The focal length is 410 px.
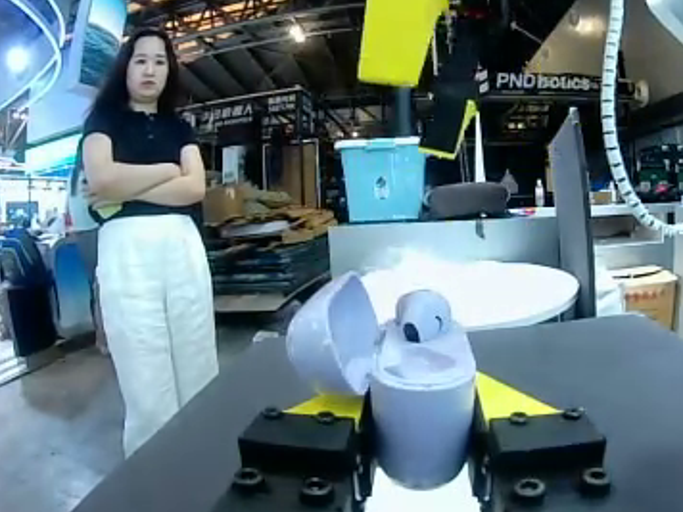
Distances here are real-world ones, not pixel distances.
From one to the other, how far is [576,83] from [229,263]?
5.487 m

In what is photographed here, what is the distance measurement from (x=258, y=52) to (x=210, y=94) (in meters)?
1.152

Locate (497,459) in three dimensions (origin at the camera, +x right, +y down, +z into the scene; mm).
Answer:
(30, 43, 72)

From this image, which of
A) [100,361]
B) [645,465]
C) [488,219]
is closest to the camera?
[645,465]

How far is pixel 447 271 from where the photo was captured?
125.4cm

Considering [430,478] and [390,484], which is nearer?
[430,478]

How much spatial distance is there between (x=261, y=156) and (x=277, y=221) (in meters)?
3.028

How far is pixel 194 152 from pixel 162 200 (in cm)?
19.1

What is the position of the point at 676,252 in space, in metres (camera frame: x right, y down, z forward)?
(1.921, 0.018, 1.759)

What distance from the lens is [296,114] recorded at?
598.4 centimetres

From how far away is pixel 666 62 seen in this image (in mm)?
3640

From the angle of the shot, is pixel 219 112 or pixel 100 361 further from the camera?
pixel 219 112

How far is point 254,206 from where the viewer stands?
136.13 inches

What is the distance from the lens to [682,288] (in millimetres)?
1717

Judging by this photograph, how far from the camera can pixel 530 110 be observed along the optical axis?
18.009 ft

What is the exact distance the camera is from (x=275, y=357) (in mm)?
595

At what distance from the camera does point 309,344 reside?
0.099 meters

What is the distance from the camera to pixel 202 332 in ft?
3.649

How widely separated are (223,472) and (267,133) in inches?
246.60

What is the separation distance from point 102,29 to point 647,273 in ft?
14.475

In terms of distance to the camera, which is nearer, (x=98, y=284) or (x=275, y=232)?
(x=98, y=284)

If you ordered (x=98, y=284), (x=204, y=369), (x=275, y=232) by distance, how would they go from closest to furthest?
1. (x=98, y=284)
2. (x=204, y=369)
3. (x=275, y=232)

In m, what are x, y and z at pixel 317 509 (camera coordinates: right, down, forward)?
(-0.007, 0.050, 0.069)
